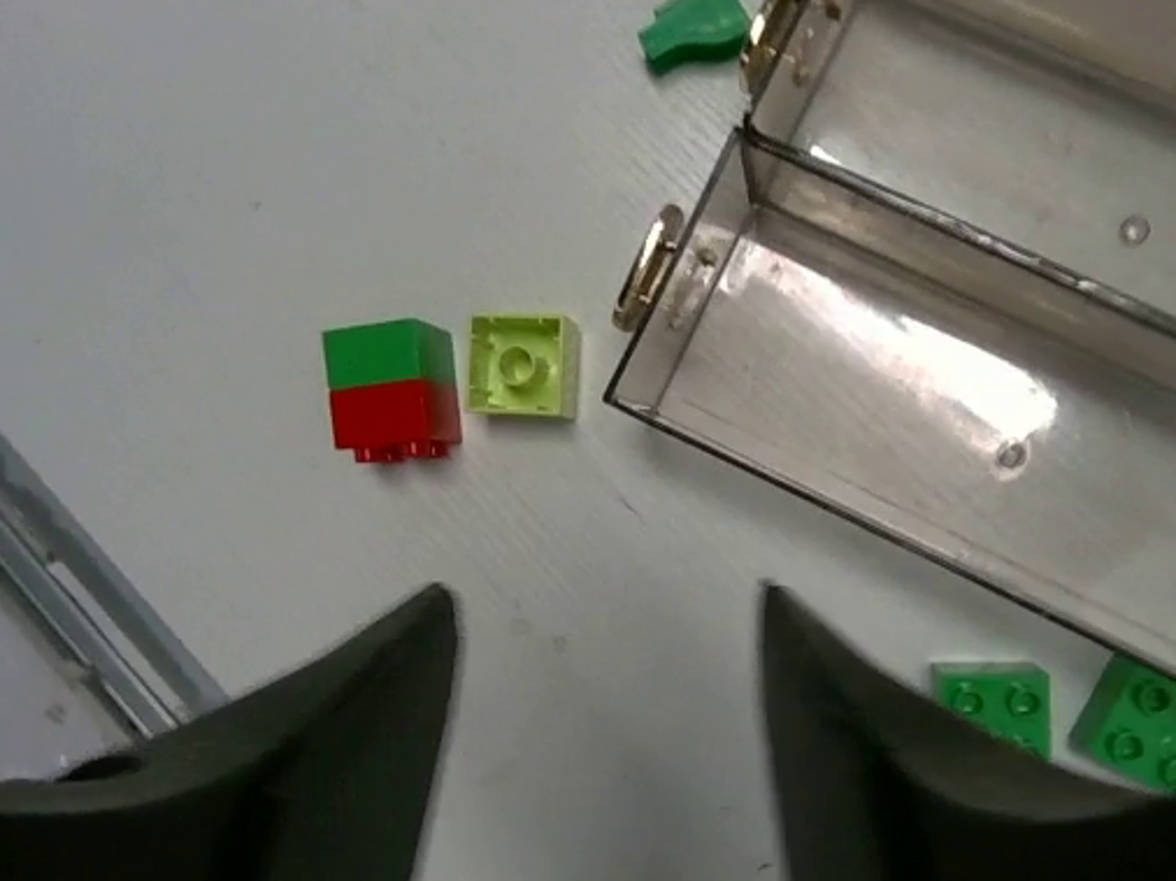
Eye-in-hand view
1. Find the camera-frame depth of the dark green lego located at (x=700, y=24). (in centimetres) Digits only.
28.4
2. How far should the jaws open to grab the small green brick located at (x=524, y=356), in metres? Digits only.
0.035
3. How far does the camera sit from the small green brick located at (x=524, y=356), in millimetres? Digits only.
300
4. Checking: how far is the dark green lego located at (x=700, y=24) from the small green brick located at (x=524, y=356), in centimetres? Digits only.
11.8
